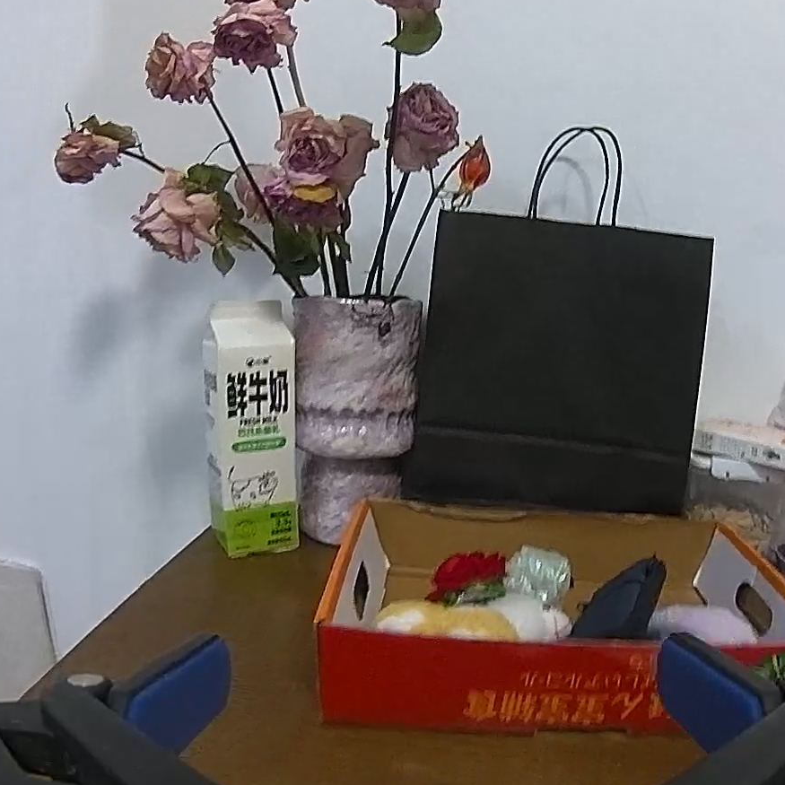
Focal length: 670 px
Q: Is the milk carton at [246, 344] narrow enough to go between the gripper's fingers at their full opening of 150 millimetres? Yes or no?
A: Yes.
Q: To sit in the horizontal centre of the image, should the milk carton at [246, 344] move right or left?
A: right
Q: Measured from the camera's view, what's the offset of the cardboard box at [375, 680] from the black paper bag at [560, 368] in left/right, up/down and forward/back? Use millimetres.
A: 141 left, then 211 down, then 212 back
Q: When the cardboard box at [375, 680] is moved over to the milk carton at [246, 344], does it end up farther from the camera or closer to it?
A: farther
Q: In this photo, which way must the milk carton at [246, 344] travel vertically to reach the cardboard box at [375, 680]: up or down?
A: down
